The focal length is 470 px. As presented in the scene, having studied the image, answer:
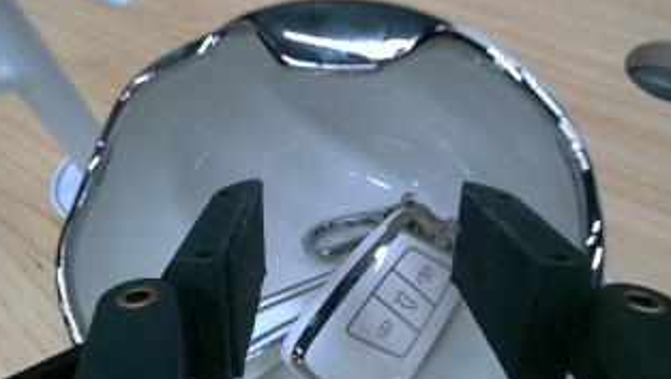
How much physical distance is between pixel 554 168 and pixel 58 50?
1.063 ft

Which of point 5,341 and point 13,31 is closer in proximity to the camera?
point 13,31

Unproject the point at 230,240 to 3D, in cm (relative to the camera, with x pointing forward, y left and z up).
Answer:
(8.1, 1.8, -0.9)

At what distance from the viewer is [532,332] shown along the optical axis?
0.08m

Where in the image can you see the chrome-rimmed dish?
(191, 204)

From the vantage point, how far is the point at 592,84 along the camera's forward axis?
0.25 m

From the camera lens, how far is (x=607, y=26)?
0.28m

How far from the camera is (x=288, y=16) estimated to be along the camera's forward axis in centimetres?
11.3

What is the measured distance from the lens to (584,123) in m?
0.24

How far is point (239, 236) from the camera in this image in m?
0.08

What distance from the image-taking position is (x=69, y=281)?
0.11 meters

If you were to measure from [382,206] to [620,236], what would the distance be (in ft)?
0.38

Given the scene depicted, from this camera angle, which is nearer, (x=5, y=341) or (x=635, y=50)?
(x=5, y=341)

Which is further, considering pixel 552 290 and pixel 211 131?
pixel 211 131

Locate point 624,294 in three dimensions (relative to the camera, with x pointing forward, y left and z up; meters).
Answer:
(0.071, -0.044, -0.016)

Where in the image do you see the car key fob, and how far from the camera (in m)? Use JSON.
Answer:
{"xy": [384, 309], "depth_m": 0.142}

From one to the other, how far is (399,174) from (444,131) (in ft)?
0.08

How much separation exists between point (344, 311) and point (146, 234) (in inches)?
2.60

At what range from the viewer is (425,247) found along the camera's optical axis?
0.494 ft
